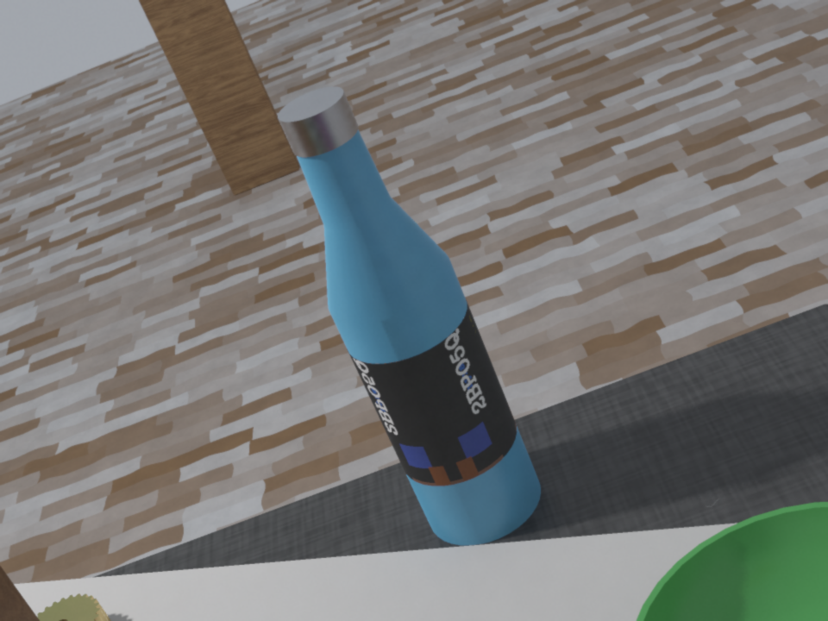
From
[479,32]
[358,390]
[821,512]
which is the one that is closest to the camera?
[821,512]

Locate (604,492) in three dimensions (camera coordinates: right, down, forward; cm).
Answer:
(9.3, 8.9, 61.8)

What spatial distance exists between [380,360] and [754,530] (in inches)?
6.90

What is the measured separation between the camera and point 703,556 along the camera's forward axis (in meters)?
0.511

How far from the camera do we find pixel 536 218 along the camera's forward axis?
258.4cm

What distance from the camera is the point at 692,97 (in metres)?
2.794

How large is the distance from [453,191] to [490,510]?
2.248 m

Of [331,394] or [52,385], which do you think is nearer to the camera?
[331,394]

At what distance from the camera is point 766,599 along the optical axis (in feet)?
1.674

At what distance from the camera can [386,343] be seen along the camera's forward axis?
55.8cm

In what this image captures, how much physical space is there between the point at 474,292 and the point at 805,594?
1.924 meters

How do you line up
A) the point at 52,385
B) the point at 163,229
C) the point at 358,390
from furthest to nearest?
the point at 163,229 → the point at 52,385 → the point at 358,390

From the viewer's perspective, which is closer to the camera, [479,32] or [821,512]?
[821,512]

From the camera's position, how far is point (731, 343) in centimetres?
68.0

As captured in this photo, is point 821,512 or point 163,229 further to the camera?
point 163,229

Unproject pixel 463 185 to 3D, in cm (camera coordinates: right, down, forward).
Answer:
(11.2, -28.3, 283.7)

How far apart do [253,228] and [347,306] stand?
2527mm

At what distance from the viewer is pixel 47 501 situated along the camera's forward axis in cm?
234.9

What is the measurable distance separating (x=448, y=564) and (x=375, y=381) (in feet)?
0.344

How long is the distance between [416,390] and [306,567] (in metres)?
0.138

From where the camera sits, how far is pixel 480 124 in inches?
121.38

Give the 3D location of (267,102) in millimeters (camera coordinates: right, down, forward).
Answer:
(-366, -521, 3153)

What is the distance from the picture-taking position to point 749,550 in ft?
1.687
